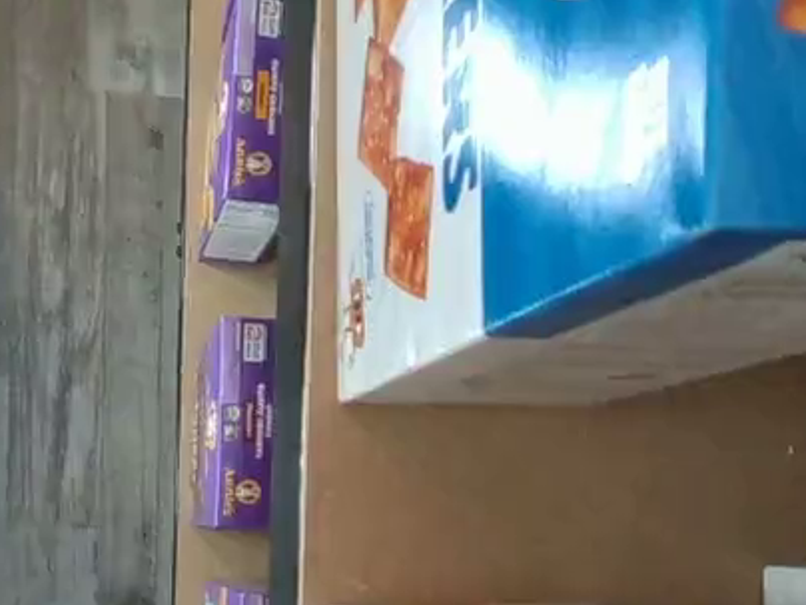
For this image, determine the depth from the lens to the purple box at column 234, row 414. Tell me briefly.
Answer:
77.4 cm, roughly.
